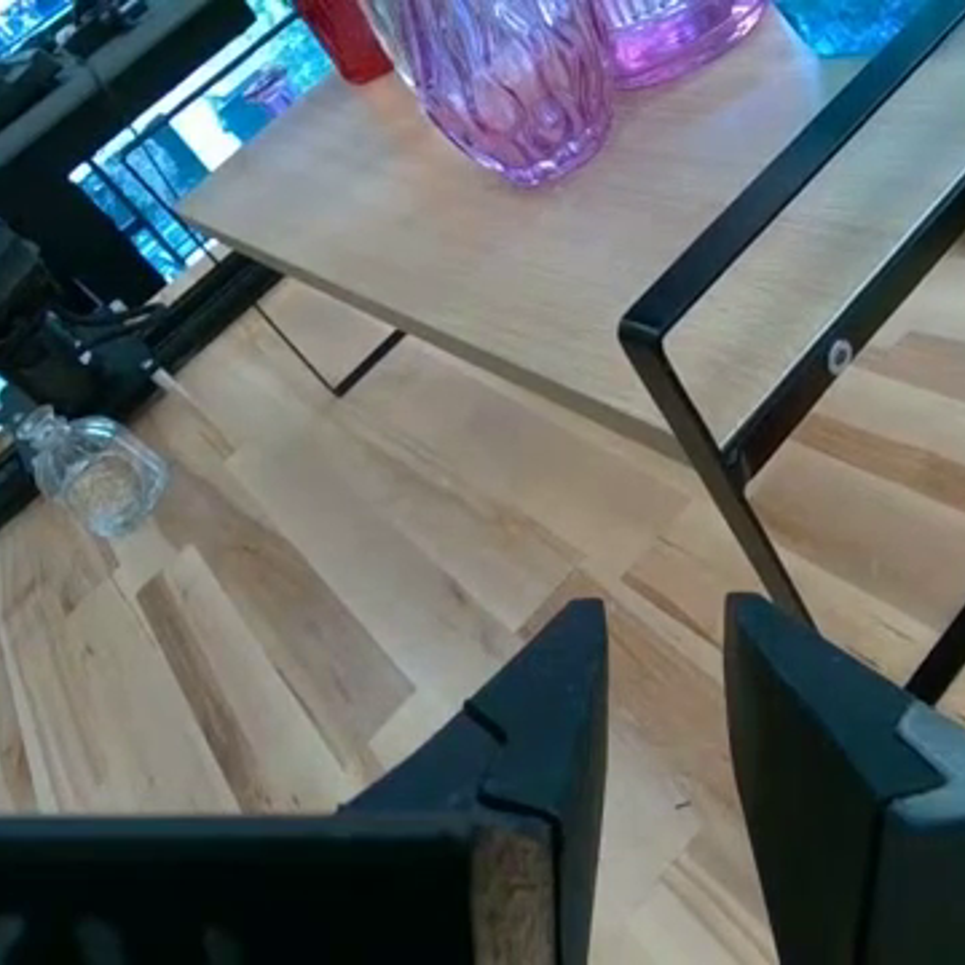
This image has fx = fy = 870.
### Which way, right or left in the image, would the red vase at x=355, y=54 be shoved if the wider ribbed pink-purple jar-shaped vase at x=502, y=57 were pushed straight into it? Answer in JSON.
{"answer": "left"}

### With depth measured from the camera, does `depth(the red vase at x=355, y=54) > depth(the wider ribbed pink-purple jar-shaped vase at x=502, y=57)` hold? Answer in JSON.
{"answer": "yes"}

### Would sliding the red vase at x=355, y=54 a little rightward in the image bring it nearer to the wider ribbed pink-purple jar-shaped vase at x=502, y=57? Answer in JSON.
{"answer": "yes"}

